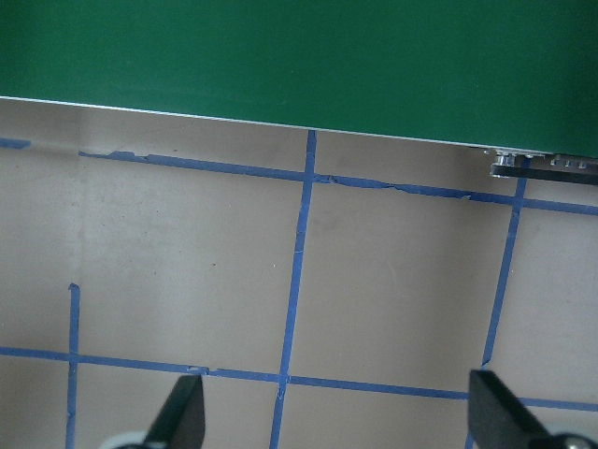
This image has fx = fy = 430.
The scene depth at the point at [162, 23] is 38.5 cm.
The Euclidean distance from the point at [162, 23] to the point at [528, 287] measures 47.8 cm.
The point at [521, 299] is at a depth of 50.8 cm.
The range from the camera to the point at [528, 287] is 50.6 cm.
The point at [447, 247] and the point at [521, 299] sit about 11.1 cm from each other.
The point at [19, 388] has a depth from the camera of 51.4 cm.
The image puts the point at [447, 247] at a depth of 49.6 cm.
